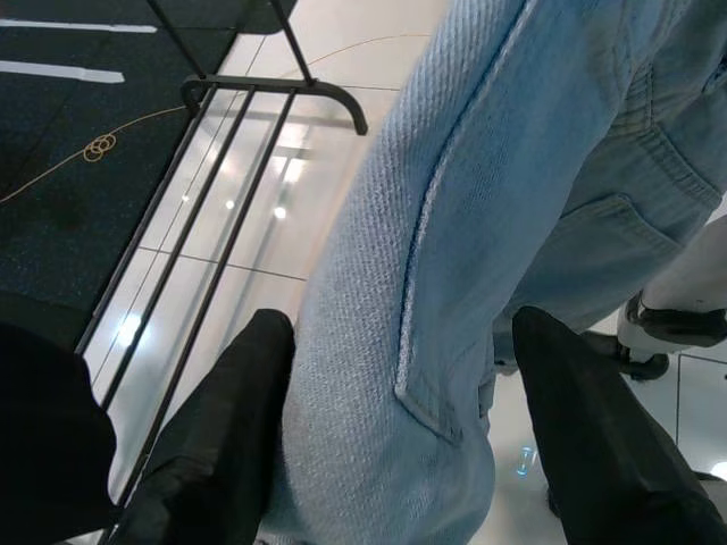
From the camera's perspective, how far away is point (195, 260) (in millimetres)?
1018

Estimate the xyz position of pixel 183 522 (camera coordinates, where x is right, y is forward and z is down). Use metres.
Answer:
(-0.026, 0.066, 0.037)

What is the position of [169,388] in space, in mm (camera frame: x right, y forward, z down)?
(-340, 788, 206)

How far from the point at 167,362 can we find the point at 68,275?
0.346 meters

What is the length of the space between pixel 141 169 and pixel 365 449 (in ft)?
4.054

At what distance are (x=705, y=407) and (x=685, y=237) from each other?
0.702 m

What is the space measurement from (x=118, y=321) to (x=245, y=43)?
2.671 feet

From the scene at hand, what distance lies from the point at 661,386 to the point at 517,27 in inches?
34.72

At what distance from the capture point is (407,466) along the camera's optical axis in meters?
0.074

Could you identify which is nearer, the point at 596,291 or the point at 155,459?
the point at 155,459

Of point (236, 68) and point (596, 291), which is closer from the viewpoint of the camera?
point (596, 291)

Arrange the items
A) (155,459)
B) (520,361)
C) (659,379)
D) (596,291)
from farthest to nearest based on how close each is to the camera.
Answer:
(659,379) > (596,291) > (520,361) > (155,459)

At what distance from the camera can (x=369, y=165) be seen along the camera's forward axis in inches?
2.62

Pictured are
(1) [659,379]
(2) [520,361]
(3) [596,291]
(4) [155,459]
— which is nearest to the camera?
(4) [155,459]

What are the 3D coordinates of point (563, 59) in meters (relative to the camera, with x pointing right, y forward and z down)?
(0.032, 0.073, -0.034)

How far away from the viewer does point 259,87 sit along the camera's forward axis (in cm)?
103.3

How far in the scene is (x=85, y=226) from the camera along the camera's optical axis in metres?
1.094

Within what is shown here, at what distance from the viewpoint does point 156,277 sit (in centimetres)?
101.1

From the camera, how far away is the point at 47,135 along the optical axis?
1236 mm

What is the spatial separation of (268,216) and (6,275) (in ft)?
2.106

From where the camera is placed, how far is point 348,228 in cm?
6.8

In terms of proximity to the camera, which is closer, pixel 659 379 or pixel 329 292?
pixel 329 292

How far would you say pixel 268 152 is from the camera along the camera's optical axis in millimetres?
1001
